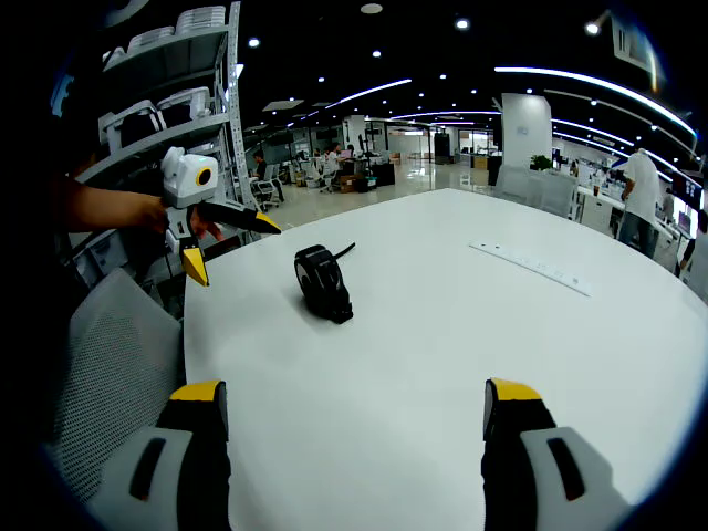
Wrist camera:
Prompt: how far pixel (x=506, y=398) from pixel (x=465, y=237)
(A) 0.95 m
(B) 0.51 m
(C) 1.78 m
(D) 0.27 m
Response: B

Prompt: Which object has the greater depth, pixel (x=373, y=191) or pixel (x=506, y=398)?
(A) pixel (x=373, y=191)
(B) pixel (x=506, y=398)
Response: A

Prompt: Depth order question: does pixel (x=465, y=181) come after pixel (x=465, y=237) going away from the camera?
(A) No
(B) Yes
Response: B

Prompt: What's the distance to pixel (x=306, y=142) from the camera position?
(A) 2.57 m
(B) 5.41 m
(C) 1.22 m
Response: B

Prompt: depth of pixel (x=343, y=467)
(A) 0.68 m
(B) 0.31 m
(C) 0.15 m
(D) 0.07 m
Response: C

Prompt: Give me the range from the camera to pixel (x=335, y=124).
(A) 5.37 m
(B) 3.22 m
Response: A

